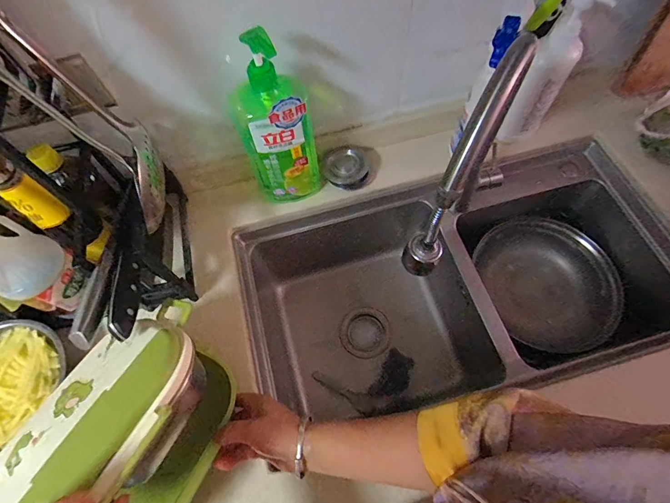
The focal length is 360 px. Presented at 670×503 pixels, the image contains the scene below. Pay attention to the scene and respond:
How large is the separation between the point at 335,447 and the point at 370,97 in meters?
0.527

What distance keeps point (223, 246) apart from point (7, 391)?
1.147 ft

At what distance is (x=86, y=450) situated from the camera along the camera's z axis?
0.350 metres

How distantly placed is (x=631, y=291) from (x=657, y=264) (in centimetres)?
6.7

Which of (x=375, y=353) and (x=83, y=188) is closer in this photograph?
(x=83, y=188)

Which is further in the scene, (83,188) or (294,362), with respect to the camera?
(294,362)

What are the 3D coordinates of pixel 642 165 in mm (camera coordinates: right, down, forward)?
(570, -159, 670)

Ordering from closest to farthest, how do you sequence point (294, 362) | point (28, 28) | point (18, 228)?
1. point (28, 28)
2. point (18, 228)
3. point (294, 362)

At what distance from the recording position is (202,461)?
41.5 cm

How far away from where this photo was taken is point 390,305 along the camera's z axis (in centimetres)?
80.0

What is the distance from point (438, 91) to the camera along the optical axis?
25.05 inches

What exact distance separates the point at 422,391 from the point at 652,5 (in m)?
0.717

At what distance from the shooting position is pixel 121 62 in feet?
1.524

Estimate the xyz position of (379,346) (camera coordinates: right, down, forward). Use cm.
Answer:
(9.4, 20.1, 76.1)

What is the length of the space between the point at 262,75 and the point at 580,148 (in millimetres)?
629

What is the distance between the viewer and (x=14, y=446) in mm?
379

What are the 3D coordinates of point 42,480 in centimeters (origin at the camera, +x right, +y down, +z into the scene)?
(-26.6, 20.8, 32.9)

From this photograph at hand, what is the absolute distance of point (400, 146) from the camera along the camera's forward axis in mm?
692

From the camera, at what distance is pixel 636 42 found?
0.648 meters

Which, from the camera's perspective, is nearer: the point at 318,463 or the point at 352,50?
the point at 318,463

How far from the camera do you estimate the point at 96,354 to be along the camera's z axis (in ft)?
1.406

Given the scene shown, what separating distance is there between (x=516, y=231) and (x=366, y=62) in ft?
1.671

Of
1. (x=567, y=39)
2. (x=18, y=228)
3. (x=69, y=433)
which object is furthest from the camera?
(x=567, y=39)
